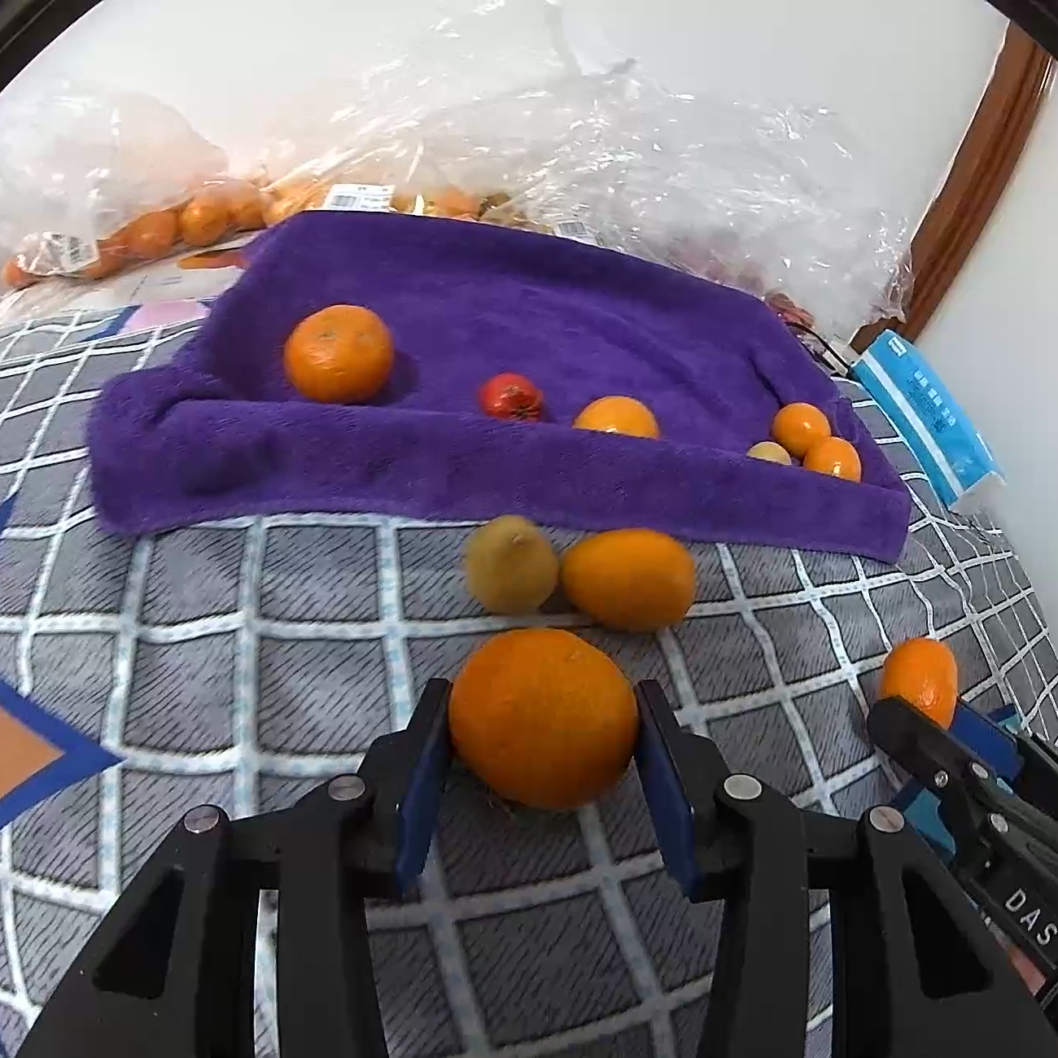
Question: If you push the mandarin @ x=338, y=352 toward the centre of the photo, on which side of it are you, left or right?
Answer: left

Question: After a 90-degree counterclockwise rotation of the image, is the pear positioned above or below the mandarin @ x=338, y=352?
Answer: above

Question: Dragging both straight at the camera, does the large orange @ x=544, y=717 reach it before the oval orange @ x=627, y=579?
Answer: yes

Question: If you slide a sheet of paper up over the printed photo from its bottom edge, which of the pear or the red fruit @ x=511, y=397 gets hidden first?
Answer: the pear

